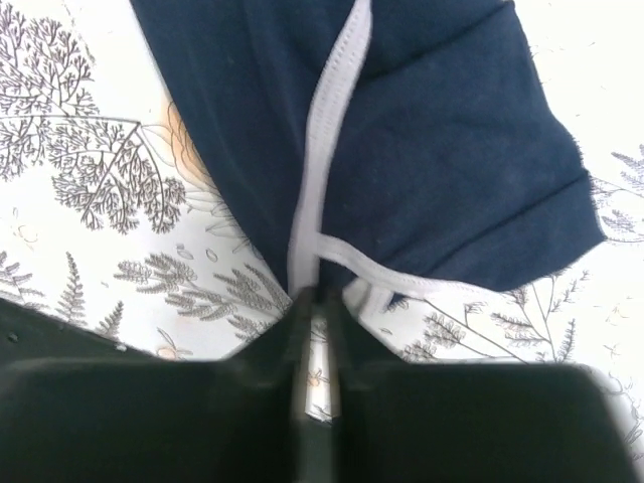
* **camera-to-pixel (246, 17) distance:** 10.9 centimeters
* **more remote of pixel (429, 134) and pixel (265, 408):** Pixel (429, 134)
* **pixel (579, 216) camera distance:** 13.1 centimeters
* **pixel (429, 134) / pixel (579, 216) distance:** 5.9 centimeters
* **distance camera to pixel (546, 315):** 15.3 centimeters
* **pixel (171, 255) depth (from camera):** 15.1 centimeters
* **depth reading for pixel (163, 223):** 14.5 centimeters
